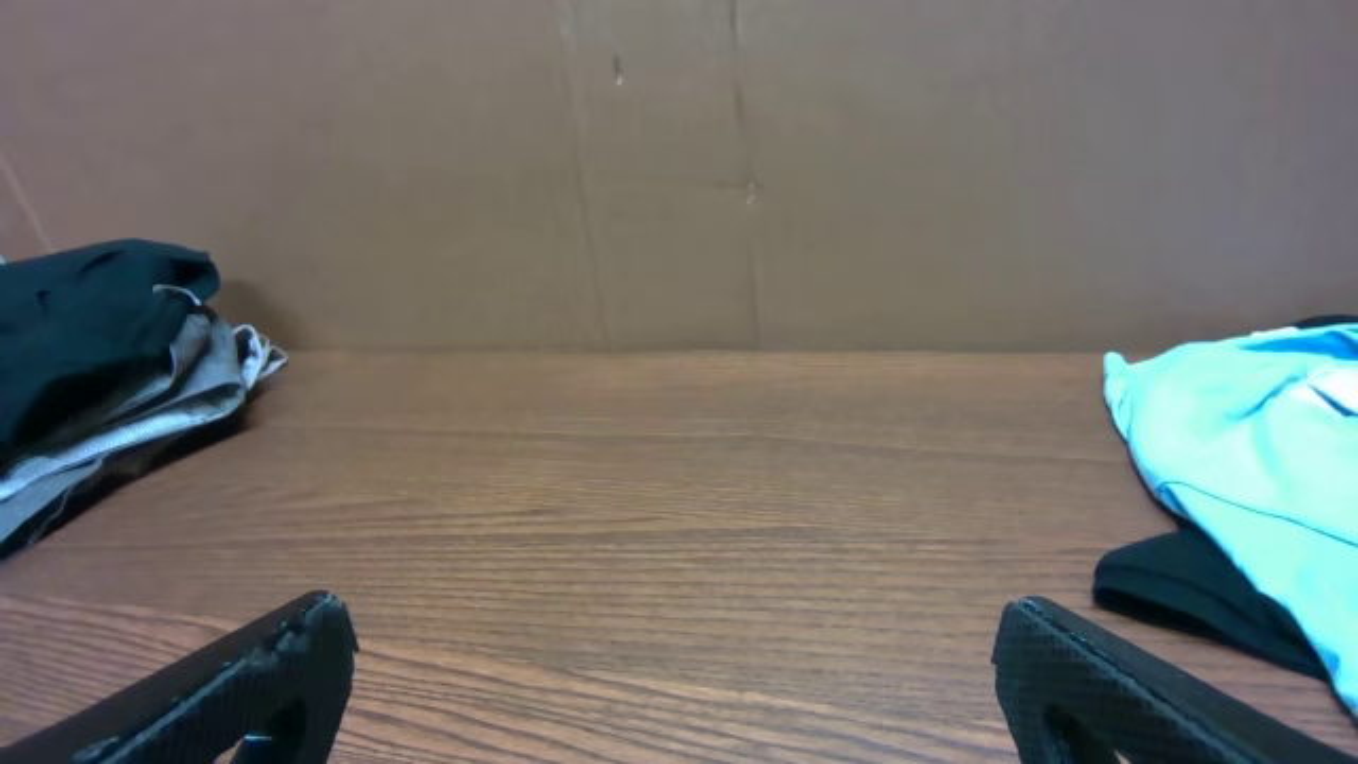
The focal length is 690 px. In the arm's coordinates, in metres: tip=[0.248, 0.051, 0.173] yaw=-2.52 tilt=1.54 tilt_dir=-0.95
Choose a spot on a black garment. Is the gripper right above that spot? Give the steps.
Black garment: at (1172, 582)
Where the gripper would land: below the picture
Gap right in the picture ≈ 0.217 m
Gap up in the picture ≈ 0.176 m
Picture right, in the arm's axes = (cos(yaw), sin(yaw)) = (cos(-2.52), sin(-2.52)) = (-0.813, -0.582)
Picture up, in the arm's axes = (-sin(yaw), cos(yaw)) = (0.582, -0.813)
Move = gap right · picture right + gap up · picture up = 0.217 · (-0.813, -0.582) + 0.176 · (0.582, -0.813) = (-0.074, -0.269) m
Target = tip + move = (0.248, 0.051) + (-0.074, -0.269) = (0.174, -0.218) m
Distance to move = √((-0.074)² + (-0.269)²) = 0.279 m
Lined up (within 0.02 m)? 0.279 ≥ 0.02, so no
